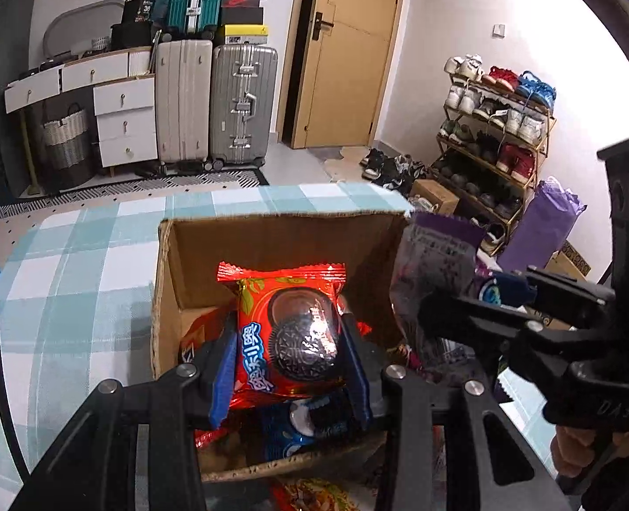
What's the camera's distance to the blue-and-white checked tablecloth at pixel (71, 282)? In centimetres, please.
26.3cm

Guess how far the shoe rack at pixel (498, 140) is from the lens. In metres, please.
1.486m

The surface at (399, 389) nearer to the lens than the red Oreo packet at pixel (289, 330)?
yes

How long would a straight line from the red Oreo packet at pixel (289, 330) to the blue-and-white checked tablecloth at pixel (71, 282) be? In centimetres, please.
36.4cm

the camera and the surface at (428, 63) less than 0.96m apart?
no

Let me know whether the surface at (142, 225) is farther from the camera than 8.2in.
yes

